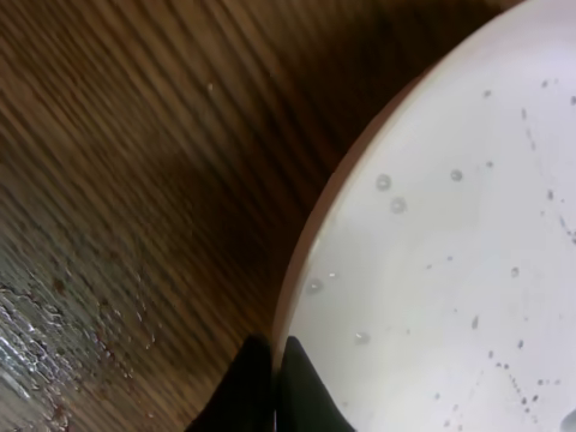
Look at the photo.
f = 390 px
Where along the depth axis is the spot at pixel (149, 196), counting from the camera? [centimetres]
About 12cm
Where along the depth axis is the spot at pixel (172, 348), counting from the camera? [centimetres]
About 13cm
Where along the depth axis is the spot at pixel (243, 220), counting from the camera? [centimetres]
About 13cm
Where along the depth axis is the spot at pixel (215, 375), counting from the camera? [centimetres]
About 14cm
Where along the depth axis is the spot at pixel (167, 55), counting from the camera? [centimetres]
About 11cm
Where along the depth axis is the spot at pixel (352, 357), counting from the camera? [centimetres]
About 11cm
